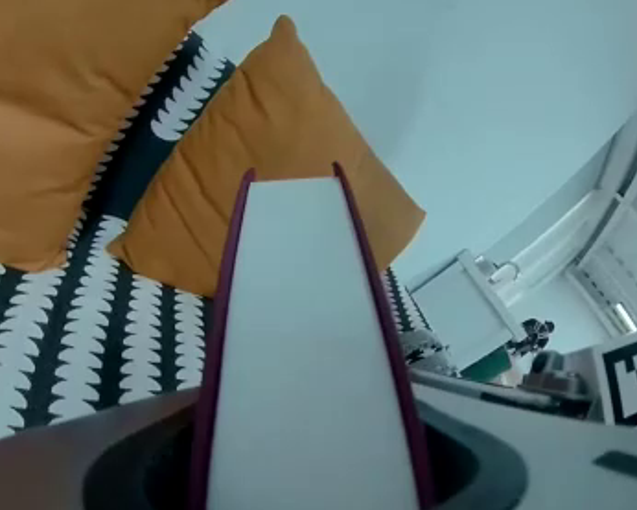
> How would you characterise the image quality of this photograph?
Rather soft, with a cool bluish-green tint.
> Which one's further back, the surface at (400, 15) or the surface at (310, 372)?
The surface at (400, 15).
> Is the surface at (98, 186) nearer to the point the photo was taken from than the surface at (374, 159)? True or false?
True.
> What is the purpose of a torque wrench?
A torque wrench is used to tighten a fastener to a specified torque.
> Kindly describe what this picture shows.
A book is held upright with its page edges facing the camera, in front of orange cushions on black-and-white patterned fabric in a tilted view of a pale-walled room.
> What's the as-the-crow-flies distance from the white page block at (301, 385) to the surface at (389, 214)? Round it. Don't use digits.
Fifty centimetres.
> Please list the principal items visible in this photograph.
A book with a maroon cover, orange cushions, black-and-white patterned fabric, dark gripper parts and some blurred household items in the background are visible.
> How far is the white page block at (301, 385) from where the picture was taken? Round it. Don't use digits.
Seven centimetres.
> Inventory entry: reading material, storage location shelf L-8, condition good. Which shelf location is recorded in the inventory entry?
The recorded shelf location is L-8.
